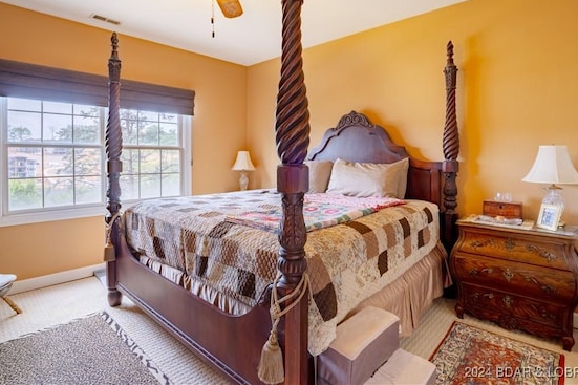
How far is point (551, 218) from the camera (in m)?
2.13
